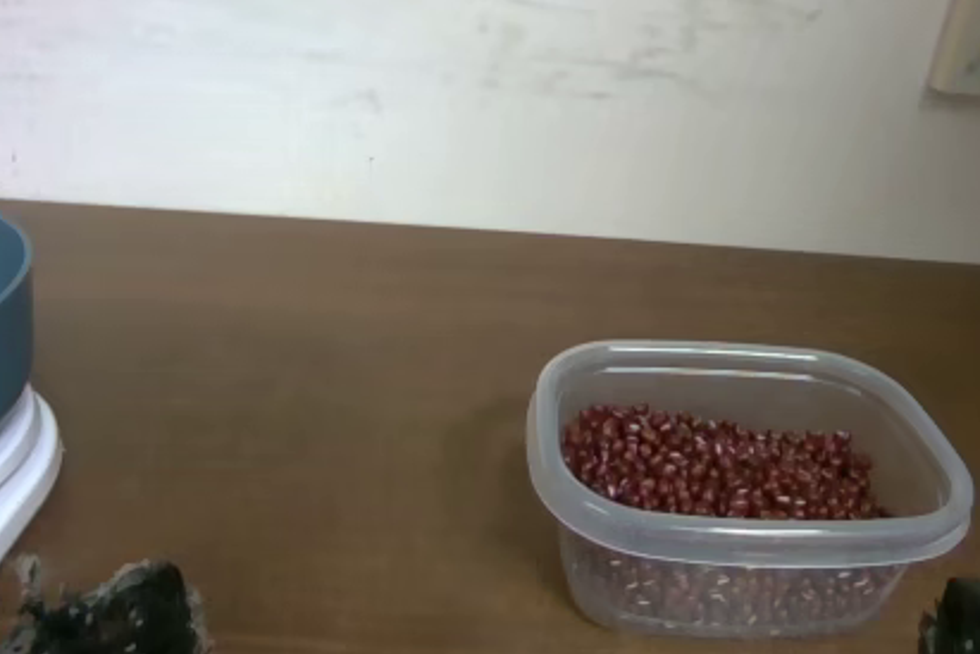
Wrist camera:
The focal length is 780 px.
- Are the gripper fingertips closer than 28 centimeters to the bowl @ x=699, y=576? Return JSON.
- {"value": true}
